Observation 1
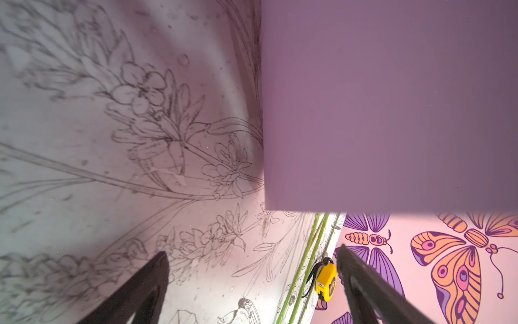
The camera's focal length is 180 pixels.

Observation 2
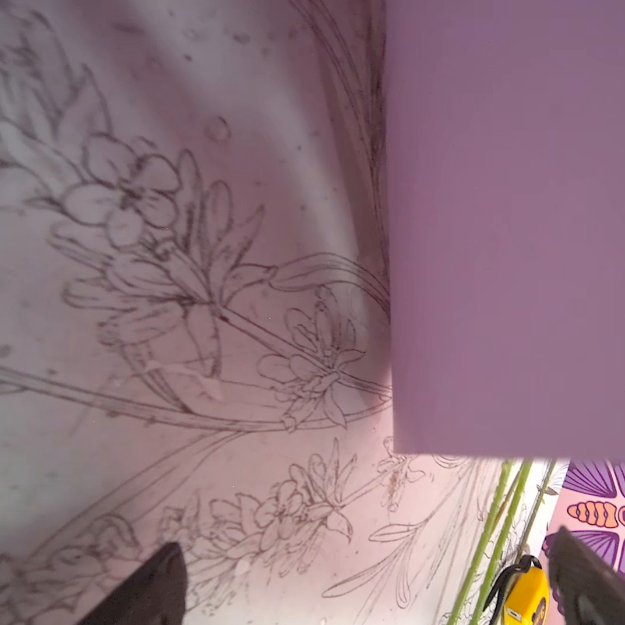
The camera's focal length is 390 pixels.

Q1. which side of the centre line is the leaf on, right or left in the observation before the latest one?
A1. left

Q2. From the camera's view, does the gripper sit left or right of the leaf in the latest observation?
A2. right

